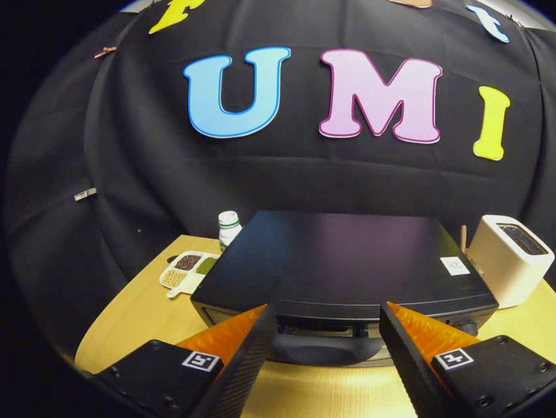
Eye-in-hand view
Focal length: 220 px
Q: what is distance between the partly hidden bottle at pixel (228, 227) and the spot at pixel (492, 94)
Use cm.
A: ~90.1 centimeters
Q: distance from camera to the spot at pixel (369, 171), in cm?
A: ~57.0 centimeters
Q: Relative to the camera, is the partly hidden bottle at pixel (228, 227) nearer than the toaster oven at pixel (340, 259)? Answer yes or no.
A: no
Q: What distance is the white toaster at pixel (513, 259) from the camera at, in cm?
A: ~22.4 centimeters
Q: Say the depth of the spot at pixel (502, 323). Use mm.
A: ~208 millimeters
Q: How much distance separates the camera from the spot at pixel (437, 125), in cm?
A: ~46.8 centimeters
